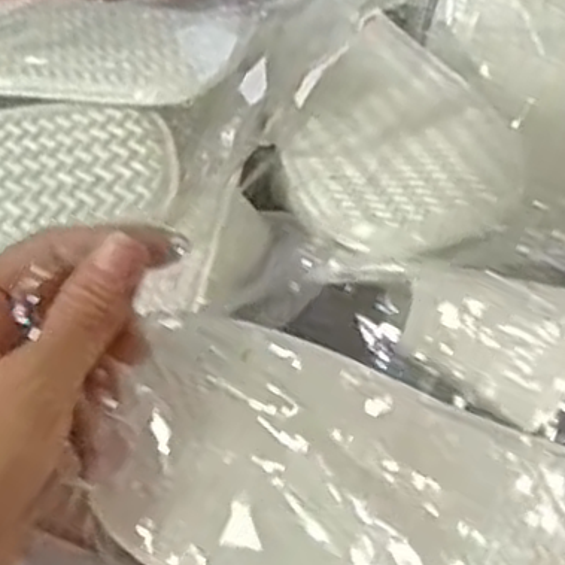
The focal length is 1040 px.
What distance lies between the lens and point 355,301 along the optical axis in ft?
1.355

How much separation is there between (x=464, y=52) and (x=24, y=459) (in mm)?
351

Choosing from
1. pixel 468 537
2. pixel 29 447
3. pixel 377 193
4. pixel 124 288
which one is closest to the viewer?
pixel 29 447

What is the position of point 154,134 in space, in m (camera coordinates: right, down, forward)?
(-0.061, -0.070, 0.497)

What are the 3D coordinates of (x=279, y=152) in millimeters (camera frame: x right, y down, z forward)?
(-1, -61, 493)

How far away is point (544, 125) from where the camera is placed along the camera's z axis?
53.3 cm

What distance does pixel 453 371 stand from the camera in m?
0.410

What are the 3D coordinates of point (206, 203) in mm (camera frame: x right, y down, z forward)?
(-34, -36, 477)

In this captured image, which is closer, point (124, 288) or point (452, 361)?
point (124, 288)

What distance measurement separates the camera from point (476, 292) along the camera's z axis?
42.2cm

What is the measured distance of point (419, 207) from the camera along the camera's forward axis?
1.465 ft

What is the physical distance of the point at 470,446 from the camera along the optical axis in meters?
0.389

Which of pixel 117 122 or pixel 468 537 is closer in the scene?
pixel 468 537

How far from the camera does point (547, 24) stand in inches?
22.30

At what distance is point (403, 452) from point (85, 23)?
0.960 feet

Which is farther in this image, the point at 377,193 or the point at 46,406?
the point at 377,193

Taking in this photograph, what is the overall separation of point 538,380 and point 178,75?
217 millimetres

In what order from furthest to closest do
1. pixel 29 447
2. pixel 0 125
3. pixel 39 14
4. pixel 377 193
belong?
pixel 39 14
pixel 0 125
pixel 377 193
pixel 29 447

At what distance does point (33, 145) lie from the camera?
498mm

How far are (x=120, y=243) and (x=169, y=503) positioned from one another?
0.086 metres

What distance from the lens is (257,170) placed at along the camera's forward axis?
1.596 ft

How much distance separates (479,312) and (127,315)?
15.5cm

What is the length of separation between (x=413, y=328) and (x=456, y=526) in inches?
3.09
